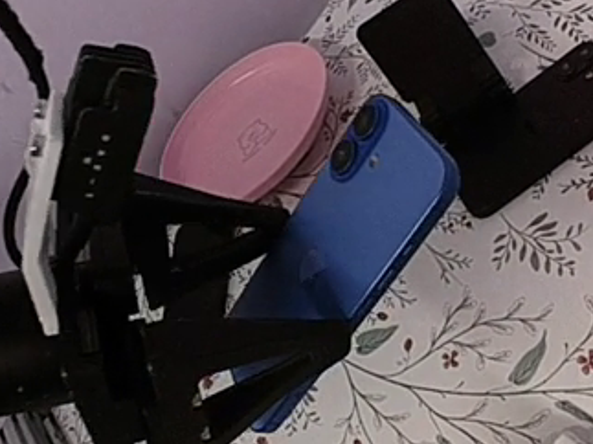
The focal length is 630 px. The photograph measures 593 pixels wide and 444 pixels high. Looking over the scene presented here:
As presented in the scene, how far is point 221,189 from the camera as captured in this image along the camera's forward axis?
57.9 centimetres

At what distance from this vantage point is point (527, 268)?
1.191 feet

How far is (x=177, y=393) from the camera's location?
0.643ft

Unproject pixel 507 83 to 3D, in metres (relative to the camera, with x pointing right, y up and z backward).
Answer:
(0.154, 0.101, -0.431)

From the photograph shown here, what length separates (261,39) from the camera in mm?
694

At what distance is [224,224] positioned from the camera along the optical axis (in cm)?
27.6

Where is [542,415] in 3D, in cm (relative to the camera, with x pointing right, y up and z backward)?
(13.4, -10.7, -31.5)

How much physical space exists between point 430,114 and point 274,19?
12.58 inches

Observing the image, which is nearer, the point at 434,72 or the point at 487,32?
the point at 434,72

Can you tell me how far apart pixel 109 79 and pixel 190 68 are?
19.66 inches

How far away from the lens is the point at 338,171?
258 millimetres

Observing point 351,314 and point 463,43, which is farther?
point 463,43

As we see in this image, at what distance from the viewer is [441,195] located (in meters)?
0.210

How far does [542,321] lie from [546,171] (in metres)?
0.101

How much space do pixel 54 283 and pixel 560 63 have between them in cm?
36.0

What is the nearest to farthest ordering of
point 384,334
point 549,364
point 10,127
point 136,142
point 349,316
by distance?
point 136,142
point 349,316
point 549,364
point 384,334
point 10,127

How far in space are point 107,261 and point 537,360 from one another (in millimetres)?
242

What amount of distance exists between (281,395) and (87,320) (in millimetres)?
77

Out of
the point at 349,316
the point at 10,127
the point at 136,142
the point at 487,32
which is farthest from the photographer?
the point at 10,127

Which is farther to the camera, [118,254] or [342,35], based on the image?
[342,35]

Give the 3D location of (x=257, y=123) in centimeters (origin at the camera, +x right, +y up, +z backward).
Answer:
(-3.7, 9.4, -59.7)

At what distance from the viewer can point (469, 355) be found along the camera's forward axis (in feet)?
1.186

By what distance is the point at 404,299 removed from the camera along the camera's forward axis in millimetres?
410
